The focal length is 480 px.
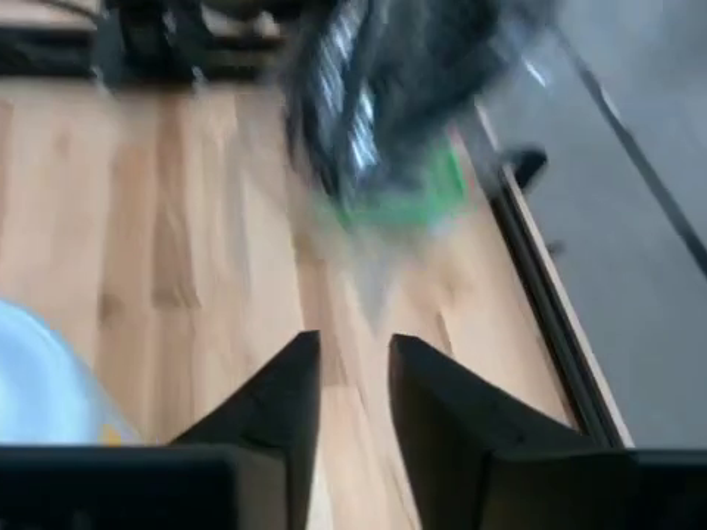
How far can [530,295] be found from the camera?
0.493 metres

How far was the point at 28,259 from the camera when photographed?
396mm

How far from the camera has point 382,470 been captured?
37.6 cm

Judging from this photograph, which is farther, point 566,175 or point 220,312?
point 566,175

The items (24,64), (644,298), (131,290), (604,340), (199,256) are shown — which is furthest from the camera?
(644,298)

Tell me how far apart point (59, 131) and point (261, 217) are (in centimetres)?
23.5

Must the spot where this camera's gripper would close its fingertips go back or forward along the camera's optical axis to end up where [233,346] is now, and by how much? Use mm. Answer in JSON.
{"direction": "forward", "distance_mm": 290}

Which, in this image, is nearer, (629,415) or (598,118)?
(629,415)

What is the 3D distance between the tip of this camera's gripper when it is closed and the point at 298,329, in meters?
0.317

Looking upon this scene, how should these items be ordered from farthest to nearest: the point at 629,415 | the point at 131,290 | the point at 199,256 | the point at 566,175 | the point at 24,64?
1. the point at 566,175
2. the point at 629,415
3. the point at 24,64
4. the point at 199,256
5. the point at 131,290

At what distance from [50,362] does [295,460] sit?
0.470ft

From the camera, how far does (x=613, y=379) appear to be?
1510 mm

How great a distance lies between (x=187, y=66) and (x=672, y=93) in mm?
2639

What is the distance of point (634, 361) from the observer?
5.132ft

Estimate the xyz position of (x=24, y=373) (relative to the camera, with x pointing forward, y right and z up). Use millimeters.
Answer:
(159, -118, -39)

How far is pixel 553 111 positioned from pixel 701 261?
2.743 feet

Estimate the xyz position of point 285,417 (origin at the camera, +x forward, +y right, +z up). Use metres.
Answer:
(0.065, -0.010, -0.021)

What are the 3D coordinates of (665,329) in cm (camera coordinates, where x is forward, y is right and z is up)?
(166.2, 102.2, -21.2)

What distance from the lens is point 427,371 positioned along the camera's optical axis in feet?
0.277

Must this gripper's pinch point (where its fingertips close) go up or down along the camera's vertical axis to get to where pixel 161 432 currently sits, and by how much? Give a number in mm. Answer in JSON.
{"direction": "down", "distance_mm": 109}

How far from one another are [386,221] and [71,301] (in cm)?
30.8

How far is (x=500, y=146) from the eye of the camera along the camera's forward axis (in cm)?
57.2

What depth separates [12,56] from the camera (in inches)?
18.61

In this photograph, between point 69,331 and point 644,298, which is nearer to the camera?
point 69,331

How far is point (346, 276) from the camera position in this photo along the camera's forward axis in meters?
0.460

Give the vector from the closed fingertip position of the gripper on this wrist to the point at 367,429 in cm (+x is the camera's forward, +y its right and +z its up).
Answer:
(28.0, 1.0, -11.5)

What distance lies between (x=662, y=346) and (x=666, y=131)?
1152 mm
